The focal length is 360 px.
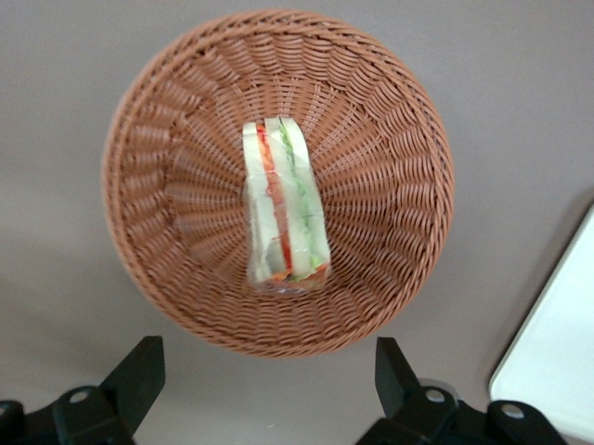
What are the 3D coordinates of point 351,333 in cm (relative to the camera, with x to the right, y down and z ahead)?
(4.7, 9.7, 32.8)

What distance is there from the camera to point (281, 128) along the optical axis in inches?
11.94

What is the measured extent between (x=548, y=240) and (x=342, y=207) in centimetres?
20.8

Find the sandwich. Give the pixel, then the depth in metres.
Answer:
[283,218], 0.249 metres

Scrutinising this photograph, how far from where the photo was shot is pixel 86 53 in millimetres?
327

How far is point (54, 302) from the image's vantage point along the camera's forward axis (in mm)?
401

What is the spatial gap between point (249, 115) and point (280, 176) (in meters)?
0.088

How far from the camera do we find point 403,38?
309 millimetres

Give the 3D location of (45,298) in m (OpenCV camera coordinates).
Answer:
(-0.284, 0.080, 0.401)

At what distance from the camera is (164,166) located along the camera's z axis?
33.9 cm

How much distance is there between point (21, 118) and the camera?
1.135 feet

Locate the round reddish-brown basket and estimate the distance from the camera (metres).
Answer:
[390,140], 0.320 metres

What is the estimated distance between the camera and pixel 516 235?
1.155 feet

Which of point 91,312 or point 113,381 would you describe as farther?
point 91,312

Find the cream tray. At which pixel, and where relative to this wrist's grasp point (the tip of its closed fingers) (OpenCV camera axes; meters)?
(557, 362), offset (0.289, 0.093, 0.220)

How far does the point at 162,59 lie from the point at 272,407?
38.1cm

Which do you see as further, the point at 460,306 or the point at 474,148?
the point at 460,306

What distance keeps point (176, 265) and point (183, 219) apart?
0.150 ft

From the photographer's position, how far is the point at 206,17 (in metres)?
0.314

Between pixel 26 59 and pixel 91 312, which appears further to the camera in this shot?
pixel 91 312
